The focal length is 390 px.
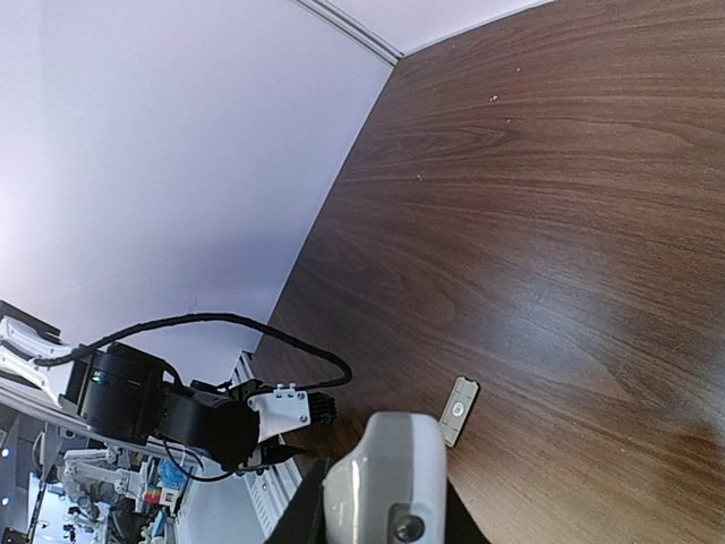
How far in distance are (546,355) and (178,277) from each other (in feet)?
2.124

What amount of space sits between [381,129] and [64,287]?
66.6 centimetres

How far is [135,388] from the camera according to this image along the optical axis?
278 mm

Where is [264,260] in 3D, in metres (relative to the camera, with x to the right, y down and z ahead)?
(-0.205, -0.019, 0.747)

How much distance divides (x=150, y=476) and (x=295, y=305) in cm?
104.3

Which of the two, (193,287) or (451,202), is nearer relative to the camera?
(451,202)

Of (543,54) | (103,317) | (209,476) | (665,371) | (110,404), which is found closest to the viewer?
(665,371)

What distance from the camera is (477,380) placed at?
296 millimetres

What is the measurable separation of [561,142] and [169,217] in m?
0.641

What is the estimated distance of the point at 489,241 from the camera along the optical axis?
344mm

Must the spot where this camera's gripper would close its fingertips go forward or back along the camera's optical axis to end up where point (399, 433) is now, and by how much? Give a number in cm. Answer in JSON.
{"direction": "back", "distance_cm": 3.1}

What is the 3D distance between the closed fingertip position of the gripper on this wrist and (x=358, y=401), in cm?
32.9

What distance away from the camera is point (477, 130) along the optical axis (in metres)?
0.424

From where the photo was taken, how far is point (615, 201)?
0.248 metres

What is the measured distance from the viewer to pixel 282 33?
66.7cm

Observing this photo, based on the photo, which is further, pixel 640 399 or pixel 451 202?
pixel 451 202

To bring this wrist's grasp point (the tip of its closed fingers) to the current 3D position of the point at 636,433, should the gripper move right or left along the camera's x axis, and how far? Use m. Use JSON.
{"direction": "right", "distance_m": 0.160}

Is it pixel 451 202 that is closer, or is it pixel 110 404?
pixel 110 404

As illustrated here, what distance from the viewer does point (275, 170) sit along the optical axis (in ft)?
2.368

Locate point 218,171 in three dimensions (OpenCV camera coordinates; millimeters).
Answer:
(-282, -184, 671)

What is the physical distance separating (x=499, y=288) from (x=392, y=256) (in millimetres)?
173

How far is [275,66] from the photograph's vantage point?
0.676 metres

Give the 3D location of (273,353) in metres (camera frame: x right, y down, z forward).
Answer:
(-0.165, 0.146, 0.651)

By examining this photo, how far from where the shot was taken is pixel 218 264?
706mm

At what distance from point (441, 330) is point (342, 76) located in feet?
2.033

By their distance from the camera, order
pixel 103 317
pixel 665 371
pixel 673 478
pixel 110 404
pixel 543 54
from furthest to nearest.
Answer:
pixel 103 317
pixel 543 54
pixel 110 404
pixel 665 371
pixel 673 478

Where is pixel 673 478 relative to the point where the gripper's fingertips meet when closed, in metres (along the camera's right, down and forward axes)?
(0.171, 0.064, 0.054)
